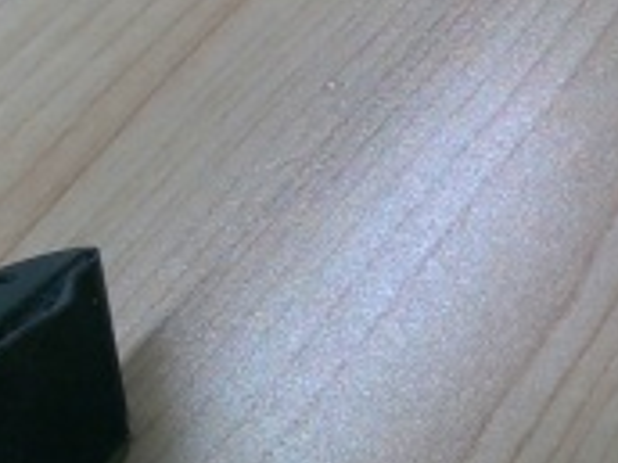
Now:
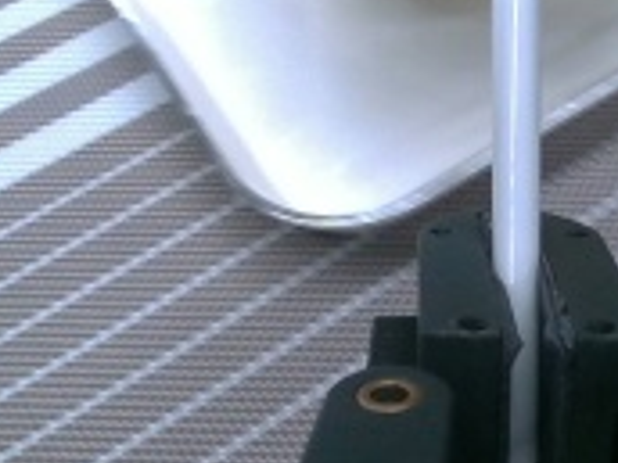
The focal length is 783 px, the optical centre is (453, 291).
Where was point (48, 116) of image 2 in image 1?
out of view
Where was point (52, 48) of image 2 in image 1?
out of view
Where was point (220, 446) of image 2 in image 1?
out of view
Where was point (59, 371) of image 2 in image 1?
out of view
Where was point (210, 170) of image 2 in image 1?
out of view
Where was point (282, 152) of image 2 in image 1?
out of view
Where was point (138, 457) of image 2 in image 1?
out of view
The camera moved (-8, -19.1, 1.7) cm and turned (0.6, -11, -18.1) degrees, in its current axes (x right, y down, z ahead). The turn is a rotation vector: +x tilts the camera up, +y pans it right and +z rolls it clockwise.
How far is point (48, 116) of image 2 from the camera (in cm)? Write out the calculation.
Match in image 1: out of view, so can't triangulate
Depth by eye ~ 19.6 cm
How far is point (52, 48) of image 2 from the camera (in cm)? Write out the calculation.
Match in image 1: out of view, so can't triangulate
Depth by eye ~ 20.5 cm
